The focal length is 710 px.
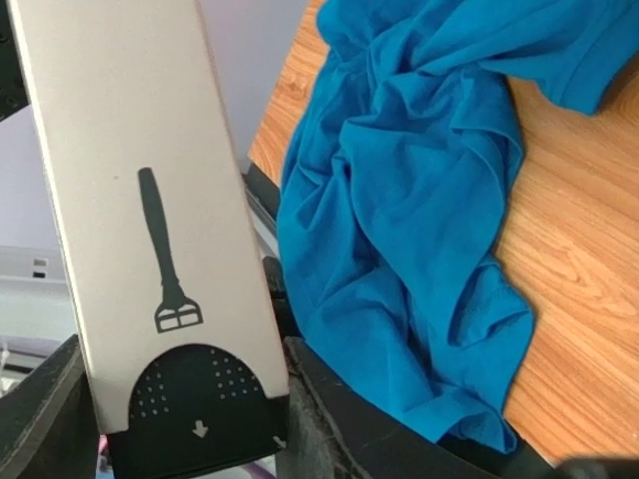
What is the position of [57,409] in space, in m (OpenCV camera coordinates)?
(-0.037, 0.024, 0.096)

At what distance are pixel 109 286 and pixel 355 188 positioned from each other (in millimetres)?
364

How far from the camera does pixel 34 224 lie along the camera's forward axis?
764mm

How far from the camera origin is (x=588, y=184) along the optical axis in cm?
38.4

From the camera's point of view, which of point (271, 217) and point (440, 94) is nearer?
point (440, 94)

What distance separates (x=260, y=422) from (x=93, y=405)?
0.094 ft

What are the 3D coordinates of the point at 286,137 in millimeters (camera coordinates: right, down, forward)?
(-34, -97, 689)

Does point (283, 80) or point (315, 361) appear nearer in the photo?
point (315, 361)

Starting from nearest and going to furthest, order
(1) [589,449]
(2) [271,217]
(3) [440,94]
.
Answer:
(1) [589,449] → (3) [440,94] → (2) [271,217]

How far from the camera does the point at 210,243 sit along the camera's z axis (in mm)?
120

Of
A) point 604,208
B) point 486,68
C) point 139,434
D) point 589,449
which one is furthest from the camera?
point 486,68

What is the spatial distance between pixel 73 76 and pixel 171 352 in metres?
0.05

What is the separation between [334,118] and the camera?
0.53m

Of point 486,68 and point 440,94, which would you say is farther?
point 440,94

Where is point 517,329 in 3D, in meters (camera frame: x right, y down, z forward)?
(0.100, 0.047, 0.392)

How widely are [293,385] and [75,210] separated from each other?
0.153 feet

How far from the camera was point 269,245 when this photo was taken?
0.67 m

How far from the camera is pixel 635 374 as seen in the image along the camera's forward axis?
33.7 cm

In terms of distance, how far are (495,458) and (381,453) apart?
344 mm

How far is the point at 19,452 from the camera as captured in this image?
79 millimetres

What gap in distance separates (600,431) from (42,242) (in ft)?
2.05

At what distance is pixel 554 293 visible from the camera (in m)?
0.38

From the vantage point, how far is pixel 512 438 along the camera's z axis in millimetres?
395
